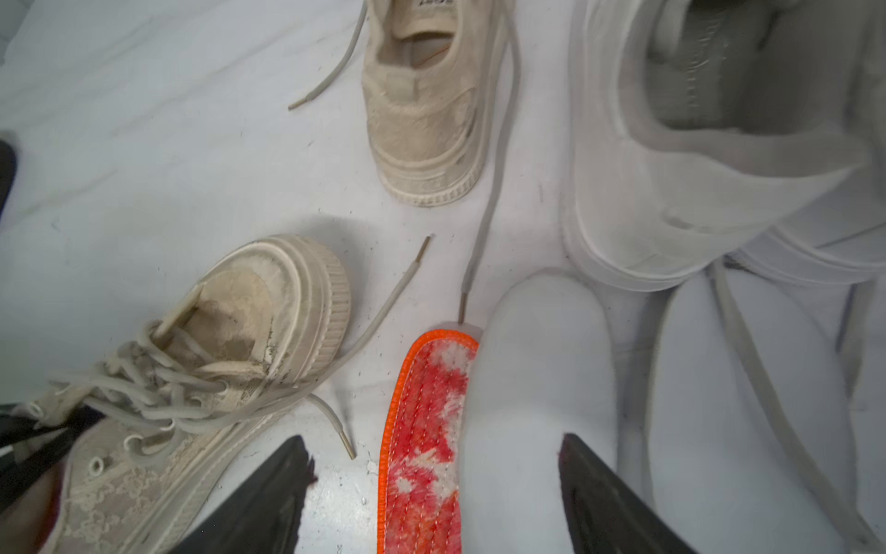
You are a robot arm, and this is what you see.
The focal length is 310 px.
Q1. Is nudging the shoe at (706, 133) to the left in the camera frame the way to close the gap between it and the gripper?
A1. yes

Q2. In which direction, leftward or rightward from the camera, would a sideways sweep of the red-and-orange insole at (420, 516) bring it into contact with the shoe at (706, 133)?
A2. rightward

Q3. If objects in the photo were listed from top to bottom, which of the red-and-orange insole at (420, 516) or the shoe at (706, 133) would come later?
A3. the red-and-orange insole

